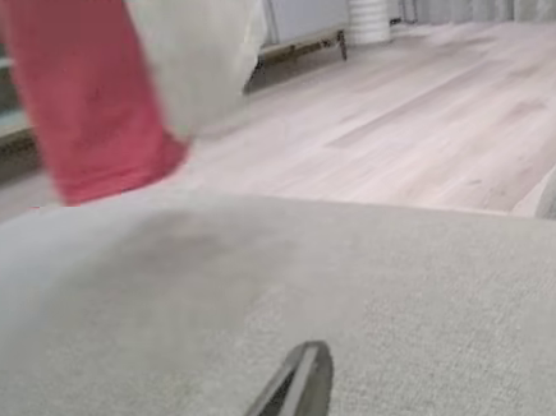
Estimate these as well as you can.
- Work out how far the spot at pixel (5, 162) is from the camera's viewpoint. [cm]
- Maybe 247.1 cm.
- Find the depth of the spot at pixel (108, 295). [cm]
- Estimated at 39.4 cm.
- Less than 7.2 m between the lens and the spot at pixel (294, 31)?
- yes
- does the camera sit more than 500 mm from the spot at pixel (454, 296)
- no
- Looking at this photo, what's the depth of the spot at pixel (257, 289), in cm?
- Roughly 35.6 cm.
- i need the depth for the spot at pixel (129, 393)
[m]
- That's 0.292 m.
